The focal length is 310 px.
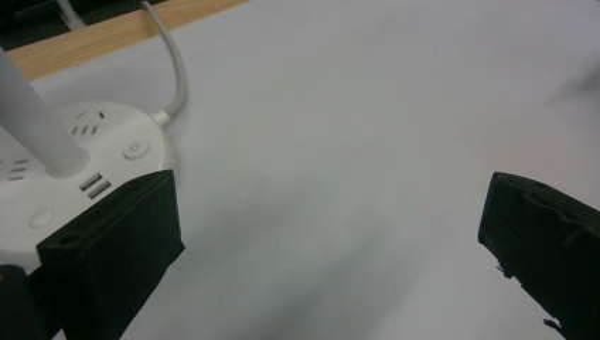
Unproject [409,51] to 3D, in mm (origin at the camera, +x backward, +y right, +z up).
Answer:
(-336, 120, 130)

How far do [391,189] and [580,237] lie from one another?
17.1 centimetres

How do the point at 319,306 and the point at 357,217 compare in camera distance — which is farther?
the point at 357,217

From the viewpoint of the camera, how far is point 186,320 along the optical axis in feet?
0.56

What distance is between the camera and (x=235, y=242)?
7.82 inches

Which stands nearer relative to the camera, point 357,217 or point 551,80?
point 357,217

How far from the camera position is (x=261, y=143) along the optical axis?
247 millimetres

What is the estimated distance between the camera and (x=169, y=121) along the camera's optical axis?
23.3 centimetres

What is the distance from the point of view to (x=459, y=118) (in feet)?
0.92

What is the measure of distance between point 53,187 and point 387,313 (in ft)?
0.69

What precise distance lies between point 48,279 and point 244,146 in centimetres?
19.2

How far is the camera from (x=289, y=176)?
23.1cm

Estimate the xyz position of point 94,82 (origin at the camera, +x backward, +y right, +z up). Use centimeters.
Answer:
(-27.2, -18.4, 7.8)

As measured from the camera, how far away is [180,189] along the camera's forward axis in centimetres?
21.9

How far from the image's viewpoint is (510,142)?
0.880 feet

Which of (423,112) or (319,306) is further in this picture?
(423,112)

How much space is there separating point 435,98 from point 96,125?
28.4 cm
